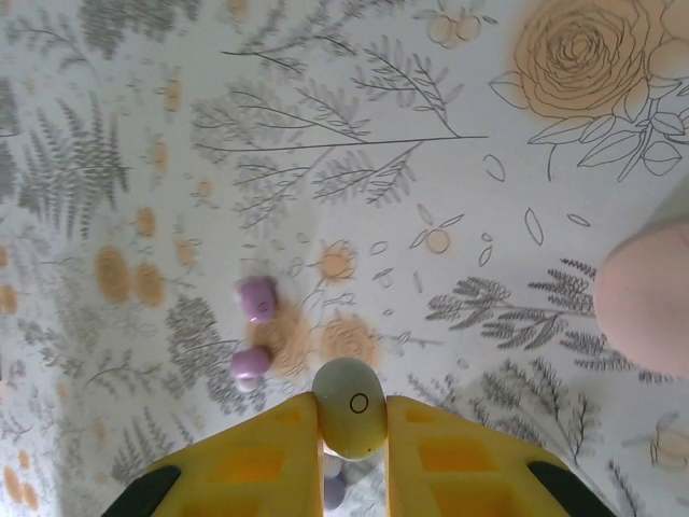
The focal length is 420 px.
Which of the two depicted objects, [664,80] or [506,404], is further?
[506,404]

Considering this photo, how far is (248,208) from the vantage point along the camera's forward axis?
21.2 centimetres

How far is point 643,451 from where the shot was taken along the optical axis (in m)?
0.14

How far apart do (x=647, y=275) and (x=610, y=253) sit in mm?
16

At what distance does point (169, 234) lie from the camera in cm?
24.7

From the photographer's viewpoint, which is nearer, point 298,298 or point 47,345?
point 298,298

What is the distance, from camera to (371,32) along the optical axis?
0.544 feet

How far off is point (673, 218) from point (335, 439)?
118 millimetres

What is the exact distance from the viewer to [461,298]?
0.529 ft

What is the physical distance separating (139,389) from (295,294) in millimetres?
162

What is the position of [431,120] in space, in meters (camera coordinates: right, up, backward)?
(0.031, 0.052, -0.158)

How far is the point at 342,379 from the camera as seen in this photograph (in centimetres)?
8.5

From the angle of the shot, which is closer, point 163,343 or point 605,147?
point 605,147

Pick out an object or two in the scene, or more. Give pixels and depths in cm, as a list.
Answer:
- pale green earbud [350,404]: 8.3 cm
- pink case [646,307]: 11.8 cm

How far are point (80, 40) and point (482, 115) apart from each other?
268 mm

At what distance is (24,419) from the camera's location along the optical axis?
1.306 ft

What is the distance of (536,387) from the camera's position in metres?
0.15

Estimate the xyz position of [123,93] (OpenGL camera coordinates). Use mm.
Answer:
(-136, 100, -253)
